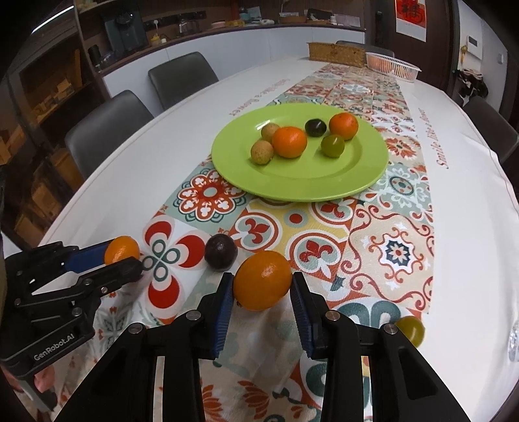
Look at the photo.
<question>Suppose the green fruit at pixel x=410, y=329 gets bumped leftward in the photo. Does that move it toward the centre?
(1) no (2) yes</question>
<answer>(2)</answer>
<question>To carry something from the green fruit at pixel x=410, y=329 over to the dark fruit at pixel x=221, y=252, which direction in the camera image does the arm travel, right or left?
(1) left (2) right</question>
<answer>(1)</answer>
